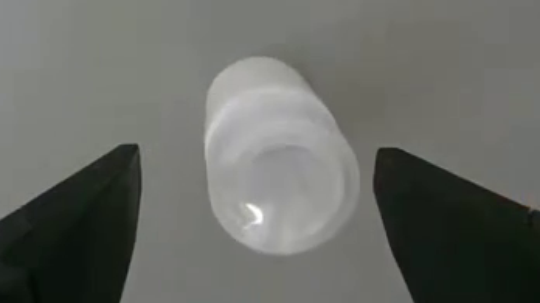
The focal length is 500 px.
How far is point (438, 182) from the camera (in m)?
0.086
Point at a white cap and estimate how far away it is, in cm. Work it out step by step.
Pixel: (281, 160)
Edges: (205, 156), (354, 156)
Apparent size = 354 - 205 = 149 px
Physical size ≈ 3.3 cm
Distance from the camera = focal length * physical size / apparent size = 500 * 3.3 / 149 = 11.1 cm
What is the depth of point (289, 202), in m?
0.108
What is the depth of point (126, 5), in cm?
15.6
